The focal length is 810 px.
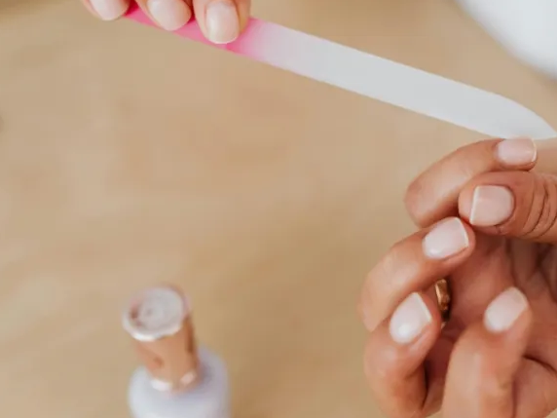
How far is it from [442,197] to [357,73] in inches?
2.6

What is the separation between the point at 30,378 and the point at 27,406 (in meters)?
0.02

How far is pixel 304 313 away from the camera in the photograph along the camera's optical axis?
48 cm

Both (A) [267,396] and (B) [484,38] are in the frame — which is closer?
(A) [267,396]

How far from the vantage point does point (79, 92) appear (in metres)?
0.63

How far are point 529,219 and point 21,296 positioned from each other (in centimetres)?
31

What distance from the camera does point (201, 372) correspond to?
0.41 metres

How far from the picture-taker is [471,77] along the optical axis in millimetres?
600

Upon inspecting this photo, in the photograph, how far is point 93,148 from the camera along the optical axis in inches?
23.2

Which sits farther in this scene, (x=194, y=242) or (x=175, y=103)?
(x=175, y=103)

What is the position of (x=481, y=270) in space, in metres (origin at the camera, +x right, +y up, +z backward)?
(0.10, -0.03, -0.38)

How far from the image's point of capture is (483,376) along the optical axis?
0.32m

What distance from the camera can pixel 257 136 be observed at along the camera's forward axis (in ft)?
1.93

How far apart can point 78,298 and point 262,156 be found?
0.16 m

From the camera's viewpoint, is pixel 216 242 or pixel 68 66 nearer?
pixel 216 242

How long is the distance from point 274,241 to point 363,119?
0.42ft

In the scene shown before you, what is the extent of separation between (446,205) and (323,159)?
0.21 m

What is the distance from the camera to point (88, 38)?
677 millimetres

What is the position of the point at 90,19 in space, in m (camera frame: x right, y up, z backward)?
(-0.16, 0.16, -0.69)

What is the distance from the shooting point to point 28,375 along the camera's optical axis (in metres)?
0.46

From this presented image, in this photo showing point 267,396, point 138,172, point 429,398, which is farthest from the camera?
point 138,172

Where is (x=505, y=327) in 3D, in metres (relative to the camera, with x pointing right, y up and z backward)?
(0.09, -0.05, -0.32)

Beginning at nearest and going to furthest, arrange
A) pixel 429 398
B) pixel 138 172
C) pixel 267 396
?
pixel 429 398
pixel 267 396
pixel 138 172
